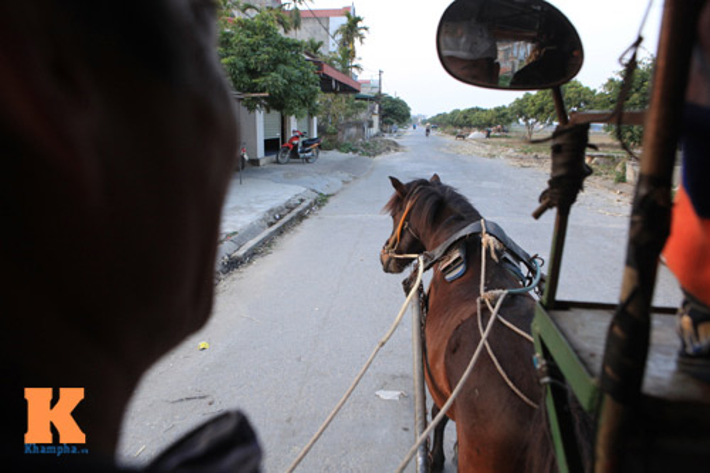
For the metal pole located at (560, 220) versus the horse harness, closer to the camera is the metal pole.
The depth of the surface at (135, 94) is 78.8 centimetres.
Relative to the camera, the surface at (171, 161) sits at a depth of 81.8 centimetres.
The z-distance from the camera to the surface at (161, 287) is 83.9 centimetres.
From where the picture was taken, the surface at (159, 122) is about 80.5 centimetres away.
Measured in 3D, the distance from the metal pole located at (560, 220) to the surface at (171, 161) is 87.5 centimetres.
